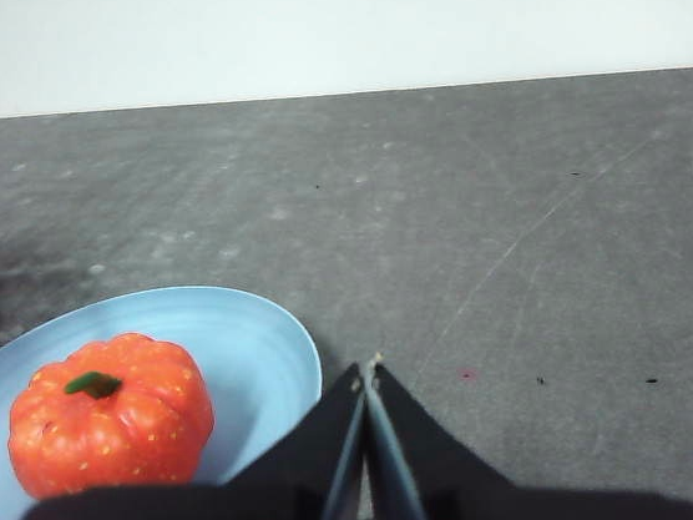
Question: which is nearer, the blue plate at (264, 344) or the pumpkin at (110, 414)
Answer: the pumpkin

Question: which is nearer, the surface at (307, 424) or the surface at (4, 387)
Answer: the surface at (307, 424)

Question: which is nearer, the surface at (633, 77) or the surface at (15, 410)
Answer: the surface at (15, 410)

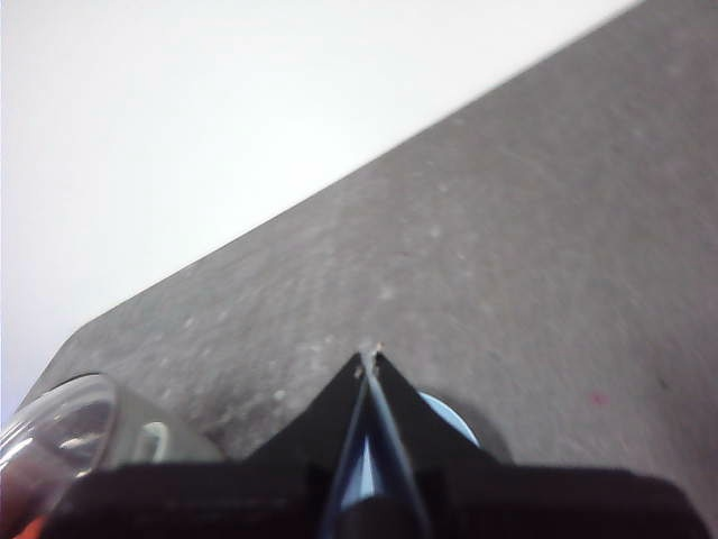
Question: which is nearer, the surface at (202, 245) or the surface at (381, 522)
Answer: the surface at (381, 522)

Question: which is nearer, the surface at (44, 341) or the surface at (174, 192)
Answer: the surface at (174, 192)

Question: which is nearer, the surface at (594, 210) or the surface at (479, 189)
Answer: the surface at (594, 210)

